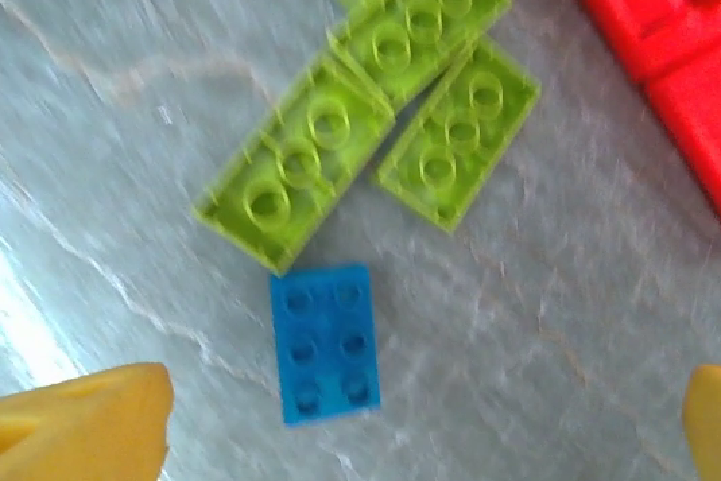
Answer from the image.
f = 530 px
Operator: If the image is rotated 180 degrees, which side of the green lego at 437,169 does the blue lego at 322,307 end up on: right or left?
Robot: right
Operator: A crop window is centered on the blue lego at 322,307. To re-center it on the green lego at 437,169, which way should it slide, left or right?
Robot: right
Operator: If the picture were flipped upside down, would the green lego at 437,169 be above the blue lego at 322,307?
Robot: no
